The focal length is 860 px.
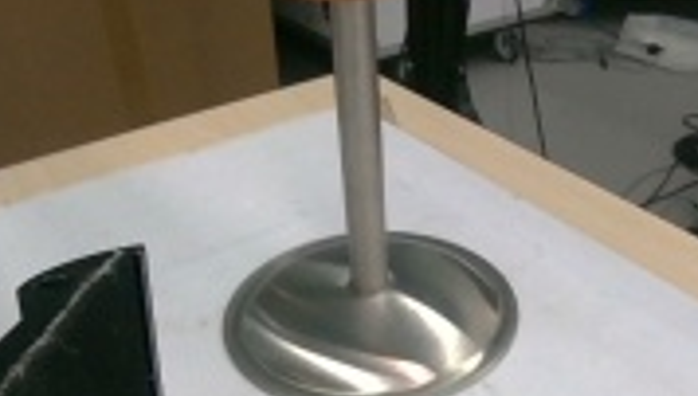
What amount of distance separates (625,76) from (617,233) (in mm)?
1982

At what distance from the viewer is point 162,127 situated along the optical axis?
69.7 cm

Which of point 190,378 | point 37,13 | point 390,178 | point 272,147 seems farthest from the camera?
point 37,13

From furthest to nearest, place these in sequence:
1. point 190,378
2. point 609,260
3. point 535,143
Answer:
point 535,143
point 609,260
point 190,378

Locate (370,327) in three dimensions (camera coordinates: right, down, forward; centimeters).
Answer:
(1.1, 6.3, 40.8)

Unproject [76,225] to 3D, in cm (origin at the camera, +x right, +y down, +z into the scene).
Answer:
(-16.5, 1.8, 53.3)

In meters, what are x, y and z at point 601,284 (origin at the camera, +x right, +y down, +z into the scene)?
(0.133, 0.046, 0.438)

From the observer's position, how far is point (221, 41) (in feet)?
6.58

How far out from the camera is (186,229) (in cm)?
52.1

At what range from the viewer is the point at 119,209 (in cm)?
54.6

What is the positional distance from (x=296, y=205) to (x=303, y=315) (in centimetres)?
12.5

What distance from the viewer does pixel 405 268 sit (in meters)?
0.45

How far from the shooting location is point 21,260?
50.2 centimetres

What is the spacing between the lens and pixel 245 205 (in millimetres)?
542

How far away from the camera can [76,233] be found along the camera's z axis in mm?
527

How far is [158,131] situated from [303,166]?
0.539 ft

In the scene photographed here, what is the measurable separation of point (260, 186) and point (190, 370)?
0.18m

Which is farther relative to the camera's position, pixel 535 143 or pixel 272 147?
pixel 535 143

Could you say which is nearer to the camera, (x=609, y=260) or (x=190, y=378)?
(x=190, y=378)

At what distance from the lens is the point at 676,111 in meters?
2.14

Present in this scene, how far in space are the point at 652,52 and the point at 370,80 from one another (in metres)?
2.32

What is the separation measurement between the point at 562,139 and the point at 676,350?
67.88 inches

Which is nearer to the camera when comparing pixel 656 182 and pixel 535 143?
pixel 656 182
